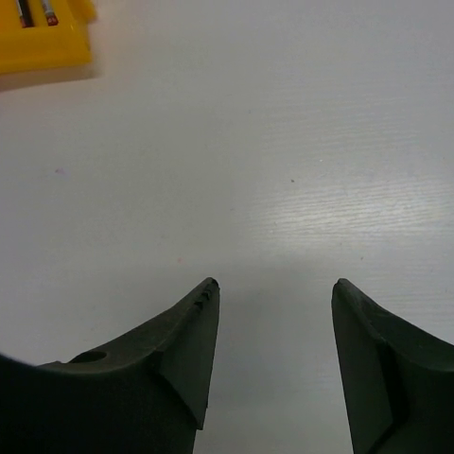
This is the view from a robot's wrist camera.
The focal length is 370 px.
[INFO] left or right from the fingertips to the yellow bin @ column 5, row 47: left
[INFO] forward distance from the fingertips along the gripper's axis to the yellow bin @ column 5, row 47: 8 inches
